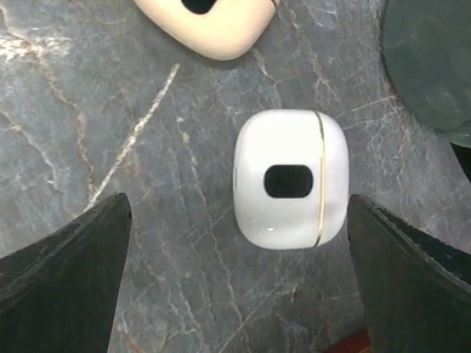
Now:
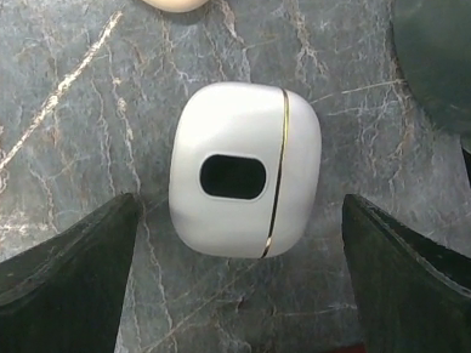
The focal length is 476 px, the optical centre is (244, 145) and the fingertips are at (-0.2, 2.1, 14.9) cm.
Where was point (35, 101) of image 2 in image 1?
[117, 142]
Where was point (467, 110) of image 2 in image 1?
[452, 111]
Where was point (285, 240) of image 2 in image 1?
[332, 228]
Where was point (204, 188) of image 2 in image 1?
[268, 193]
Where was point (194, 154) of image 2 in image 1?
[256, 168]
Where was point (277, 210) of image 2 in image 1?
[323, 204]
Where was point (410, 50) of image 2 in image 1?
[403, 70]
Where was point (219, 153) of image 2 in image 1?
[276, 164]
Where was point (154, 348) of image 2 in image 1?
[230, 342]
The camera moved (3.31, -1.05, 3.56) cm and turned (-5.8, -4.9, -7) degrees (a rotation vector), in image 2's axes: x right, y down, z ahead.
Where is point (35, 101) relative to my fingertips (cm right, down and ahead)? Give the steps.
Match in image 1: (117, 142)
Lens distortion: small
Without the rotation = (117, 142) rotated by (5.8, 4.9, 7) degrees = (163, 81)
Disparity in x = 163 - 35 = 128 px
Pixels from centre = 163 - 244 = -81 px
Depth = (focal length * move right - pixels from centre * move ahead) / disparity = (476 * 3.31 - (-81) * 3.56) / 128 = (1575.56 - (-288.36)) / 128 = 1863.92 / 128 = 14.6 cm
Right of the camera = (x - centre x) * depth / focal length = (35 - 244) * 14.6 / 476 = -6.4 cm
Down from the camera = (y - centre y) * depth / focal length = (101 - 145) * 14.6 / 476 = -1.3 cm
From the fingertips = (right, down, depth) - fingertips = (-6.4, -1.3, 14.6) - (-0.2, 2.1, 14.9) = (-6.2, -3.4, -0.3) cm
Between the fingers? no
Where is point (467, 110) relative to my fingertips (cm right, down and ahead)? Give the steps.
Match in image 1: (452, 111)
Lens distortion: small
Without the rotation = (452, 111) rotated by (5.8, 4.9, 7) degrees = (511, 89)
Disparity in x = 511 - 467 = 44 px
Pixels from centre = 511 - 244 = 267 px
Depth = (focal length * move right - pixels from centre * move ahead) / disparity = (476 * 3.31 - 267 * 3.56) / 44 = (1575.56 - 950.52) / 44 = 625.04 / 44 = 14.2 cm
Right of the camera = (x - centre x) * depth / focal length = (467 - 244) * 14.2 / 476 = 6.7 cm
Down from the camera = (y - centre y) * depth / focal length = (110 - 145) * 14.2 / 476 = -1.0 cm
From the fingertips = (right, down, depth) - fingertips = (6.7, -1.0, 14.2) - (-0.2, 2.1, 14.9) = (6.9, -3.1, -0.7) cm
Between the fingers? no
